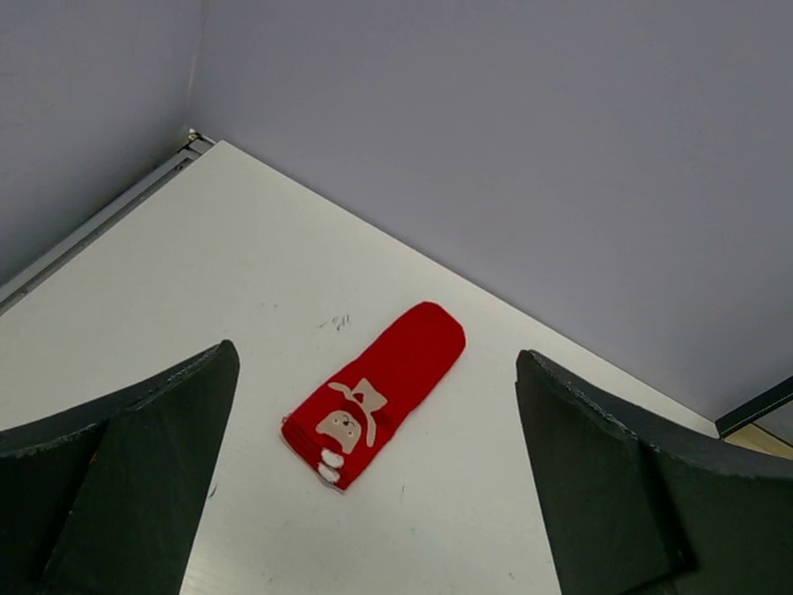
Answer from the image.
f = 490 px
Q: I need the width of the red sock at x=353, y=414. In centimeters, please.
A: 7.8
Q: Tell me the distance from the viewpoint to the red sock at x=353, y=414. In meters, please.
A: 0.465
